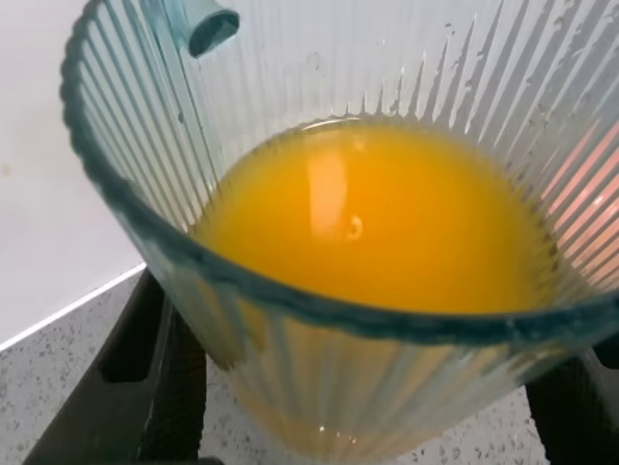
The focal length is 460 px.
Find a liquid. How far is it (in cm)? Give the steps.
Position in the image: (365, 211)
Endpoints: (224, 182), (554, 248)
Span in pixels = sqrt((554 - 224)^2 + (248 - 182)^2) = 337 px
Physical span ≈ 7.9 cm
Distance = focal length * physical span / span in pixels = 460 * 7.9 / 337 = 10.8 cm
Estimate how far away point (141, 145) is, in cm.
8.0
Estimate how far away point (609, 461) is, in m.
0.068
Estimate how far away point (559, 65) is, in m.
0.092
